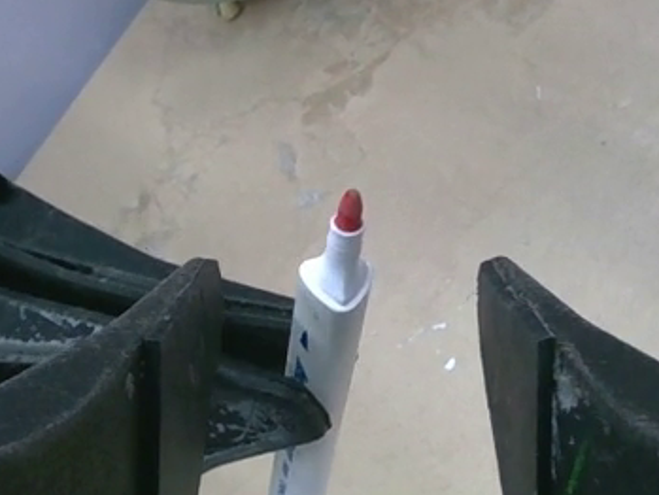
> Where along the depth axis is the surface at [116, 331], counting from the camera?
10.7 centimeters
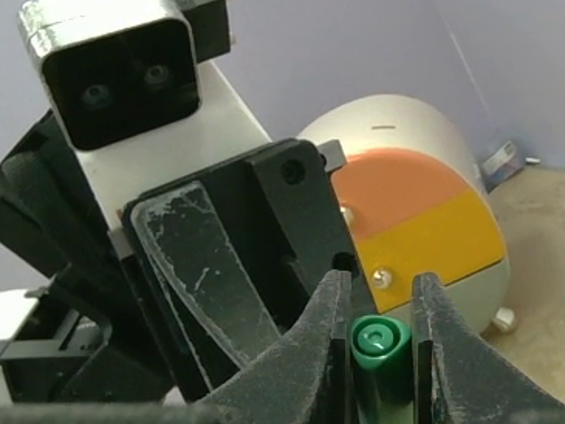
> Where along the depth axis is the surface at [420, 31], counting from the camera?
89.3 centimeters
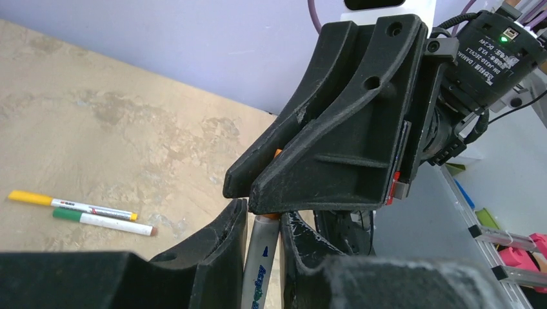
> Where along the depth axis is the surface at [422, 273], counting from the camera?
3.3 centimeters
